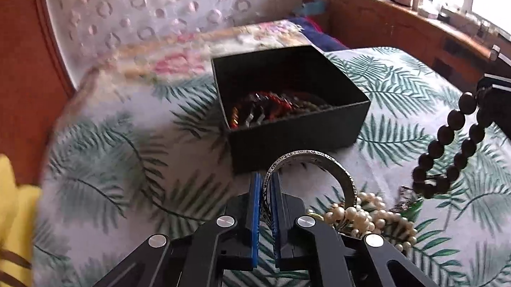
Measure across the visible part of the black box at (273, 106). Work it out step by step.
Real size ≈ 14.3 cm
Endpoints: (223, 117), (359, 88)
Size in the image = √((359 − 223)² + (117 − 88)²) = 139 px
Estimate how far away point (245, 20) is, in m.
1.950
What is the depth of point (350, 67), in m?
0.339
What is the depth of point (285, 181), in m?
0.185
